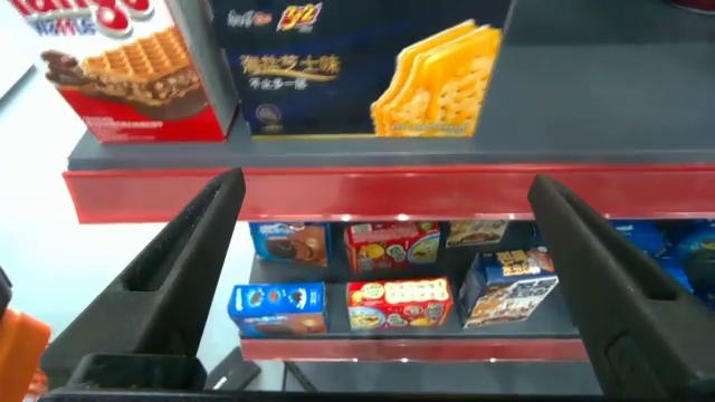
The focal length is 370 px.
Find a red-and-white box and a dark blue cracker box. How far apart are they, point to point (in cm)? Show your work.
Red-and-white box: pixel (125, 73), depth: about 22.1 cm
Dark blue cracker box: pixel (279, 308), depth: about 52.3 cm
Gap across the image: about 22.7 cm
Depth gap = 52.3 - 22.1 = 30.2 cm
Distance = sqrt(gap across the image^2 + depth gap^2) = sqrt(22.7^2 + 30.2^2) = 37.8 cm
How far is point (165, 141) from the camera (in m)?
0.269
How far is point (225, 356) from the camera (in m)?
1.065
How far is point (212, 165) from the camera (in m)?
0.261
